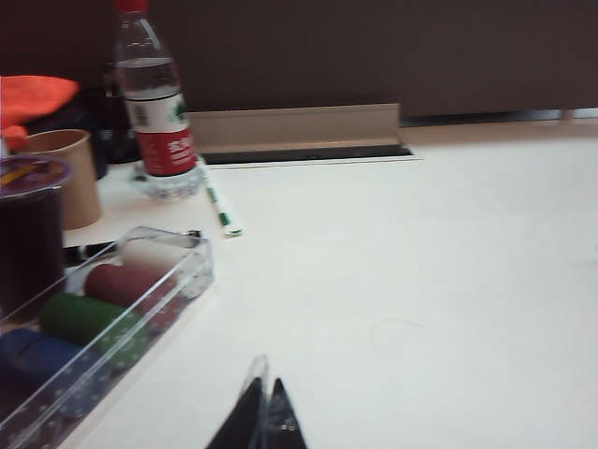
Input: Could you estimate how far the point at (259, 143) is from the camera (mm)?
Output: approximately 708 millimetres
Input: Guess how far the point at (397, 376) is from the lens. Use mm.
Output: approximately 281 millimetres
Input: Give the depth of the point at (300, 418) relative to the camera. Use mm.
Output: approximately 255 millimetres
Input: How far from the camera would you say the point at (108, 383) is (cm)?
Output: approximately 27.6 centimetres
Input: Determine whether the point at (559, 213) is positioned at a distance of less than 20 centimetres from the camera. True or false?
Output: false
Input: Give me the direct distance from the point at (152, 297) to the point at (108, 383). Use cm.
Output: approximately 6.1 centimetres
